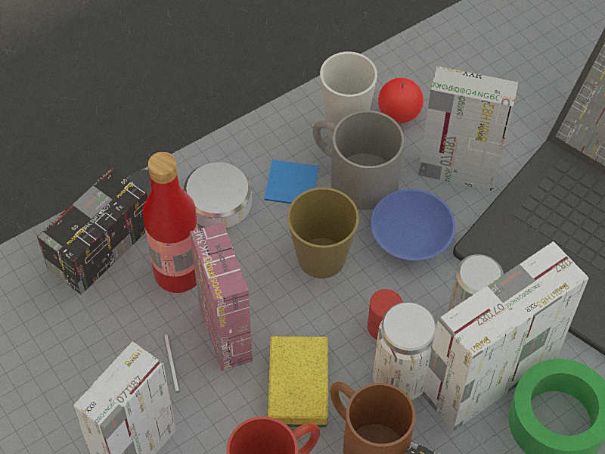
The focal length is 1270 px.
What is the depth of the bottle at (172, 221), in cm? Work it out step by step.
Actual span ≈ 5.7 cm
Edge pixels: (145, 225), (196, 219)
Apparent span = √((196 - 145)² + (225 - 219)²) = 51 px
Distance from the camera = focal length × actual span / apparent span = 1270 × 5.7 / 51 = 141.9 cm
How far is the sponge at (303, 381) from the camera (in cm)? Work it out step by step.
Actual span ≈ 6.6 cm
Edge pixels: (269, 381), (327, 381)
Apparent span = 327 - 269 = 58 px
Distance from the camera = focal length × actual span / apparent span = 1270 × 6.6 / 58 = 144.5 cm
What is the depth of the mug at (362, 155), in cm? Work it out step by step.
Actual span ≈ 12.0 cm
Edge pixels: (352, 113), (375, 206)
Apparent span = √((375 - 352)² + (206 - 113)²) = 96 px
Distance from the camera = focal length × actual span / apparent span = 1270 × 12.0 / 96 = 158.8 cm
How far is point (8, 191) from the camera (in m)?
1.904
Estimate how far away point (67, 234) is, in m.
1.494
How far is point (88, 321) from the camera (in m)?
1.520
